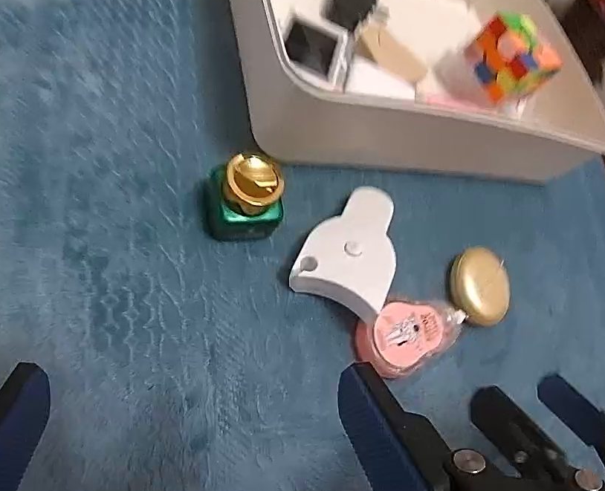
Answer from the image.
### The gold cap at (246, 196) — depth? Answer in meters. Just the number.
0.22

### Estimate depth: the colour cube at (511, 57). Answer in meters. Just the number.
0.30

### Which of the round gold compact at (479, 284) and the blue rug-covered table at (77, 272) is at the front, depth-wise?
blue rug-covered table

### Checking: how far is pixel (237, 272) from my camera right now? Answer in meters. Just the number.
0.24

